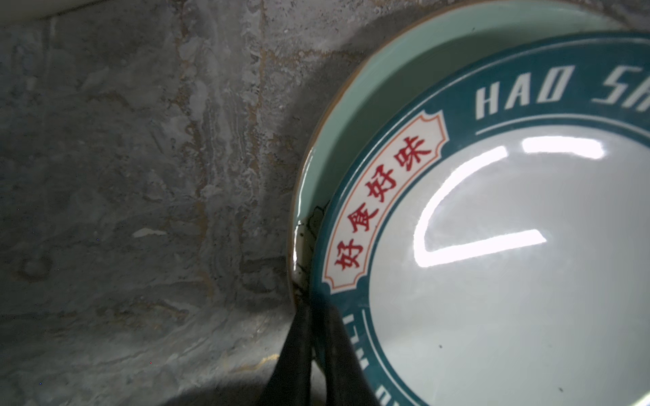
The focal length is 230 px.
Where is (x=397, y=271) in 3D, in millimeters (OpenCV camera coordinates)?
(35, 34, 103)

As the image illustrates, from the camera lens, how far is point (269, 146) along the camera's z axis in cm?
11.4

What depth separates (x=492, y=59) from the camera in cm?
7.5

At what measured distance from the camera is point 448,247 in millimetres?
102

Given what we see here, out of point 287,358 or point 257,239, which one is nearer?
point 287,358

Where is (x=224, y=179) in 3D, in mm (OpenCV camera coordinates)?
(-47, -5, 113)

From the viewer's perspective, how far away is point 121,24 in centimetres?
10.4

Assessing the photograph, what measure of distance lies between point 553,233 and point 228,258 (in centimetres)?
14.9

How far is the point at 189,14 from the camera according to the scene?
10.7 cm

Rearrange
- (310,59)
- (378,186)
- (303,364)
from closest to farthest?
(303,364) → (378,186) → (310,59)

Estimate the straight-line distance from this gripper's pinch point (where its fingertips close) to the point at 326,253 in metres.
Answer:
0.026

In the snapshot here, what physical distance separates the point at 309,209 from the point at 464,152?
68 millimetres

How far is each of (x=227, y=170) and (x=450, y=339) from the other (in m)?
0.130

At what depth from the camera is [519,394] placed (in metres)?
0.107

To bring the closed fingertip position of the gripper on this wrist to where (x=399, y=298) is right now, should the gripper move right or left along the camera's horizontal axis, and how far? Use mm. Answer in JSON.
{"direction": "right", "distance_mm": 37}

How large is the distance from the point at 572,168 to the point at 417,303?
0.269ft

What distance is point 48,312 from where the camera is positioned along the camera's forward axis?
10.7 centimetres

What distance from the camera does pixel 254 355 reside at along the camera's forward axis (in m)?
0.119

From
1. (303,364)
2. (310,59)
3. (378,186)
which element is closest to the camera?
(303,364)

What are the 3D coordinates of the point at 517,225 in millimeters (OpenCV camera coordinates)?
(86, 14, 99)

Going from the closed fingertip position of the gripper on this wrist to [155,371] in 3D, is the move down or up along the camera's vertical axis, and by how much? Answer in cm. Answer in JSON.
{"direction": "down", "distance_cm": 3.4}

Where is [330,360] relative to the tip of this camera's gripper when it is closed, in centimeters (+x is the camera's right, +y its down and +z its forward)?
(0.4, -0.5, -2.8)

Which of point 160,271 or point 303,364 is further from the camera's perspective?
point 160,271

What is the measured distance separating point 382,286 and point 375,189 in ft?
0.137

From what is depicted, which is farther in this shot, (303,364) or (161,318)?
(161,318)

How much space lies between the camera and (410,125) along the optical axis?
84 millimetres

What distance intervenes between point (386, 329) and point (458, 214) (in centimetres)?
5.9
